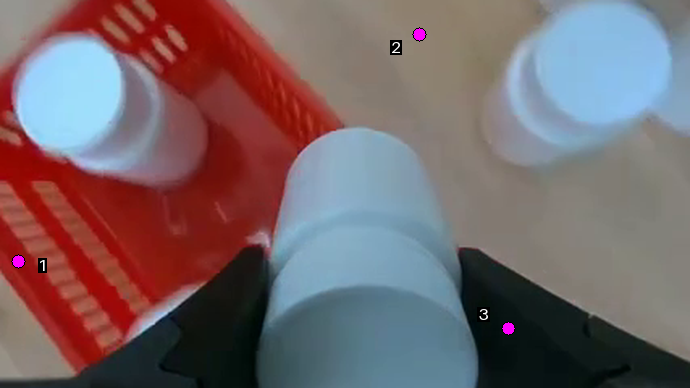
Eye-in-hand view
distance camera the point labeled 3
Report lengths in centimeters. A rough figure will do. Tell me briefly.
About 8 centimeters.
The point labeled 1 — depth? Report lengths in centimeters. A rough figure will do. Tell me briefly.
Maybe 17 centimeters.
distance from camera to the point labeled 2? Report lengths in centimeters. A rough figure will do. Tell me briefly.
About 21 centimeters.
